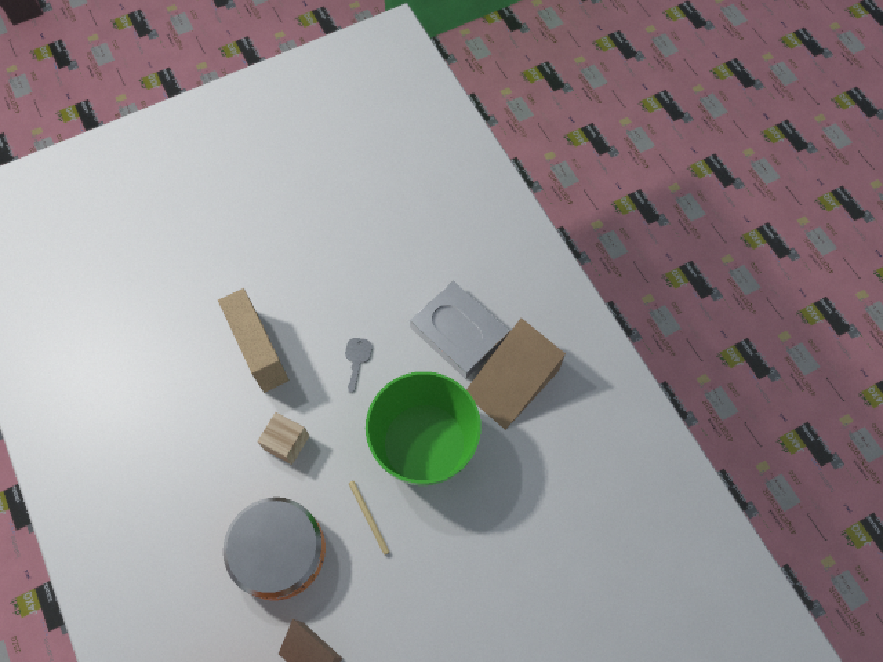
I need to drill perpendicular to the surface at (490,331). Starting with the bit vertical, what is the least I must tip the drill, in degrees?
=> 0 degrees
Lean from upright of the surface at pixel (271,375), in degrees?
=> 0 degrees
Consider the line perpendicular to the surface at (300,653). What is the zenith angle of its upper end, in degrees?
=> 61 degrees
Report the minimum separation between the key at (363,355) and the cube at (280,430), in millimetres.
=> 55 millimeters
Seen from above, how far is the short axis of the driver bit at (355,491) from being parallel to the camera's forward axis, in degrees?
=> 62 degrees
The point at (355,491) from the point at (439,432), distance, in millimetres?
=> 96 millimeters
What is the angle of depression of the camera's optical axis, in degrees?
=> 67 degrees
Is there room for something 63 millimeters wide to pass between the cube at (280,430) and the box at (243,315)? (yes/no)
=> no
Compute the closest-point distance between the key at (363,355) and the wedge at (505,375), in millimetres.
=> 99 millimeters
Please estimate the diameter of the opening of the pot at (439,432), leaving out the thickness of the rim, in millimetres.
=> 96 millimeters
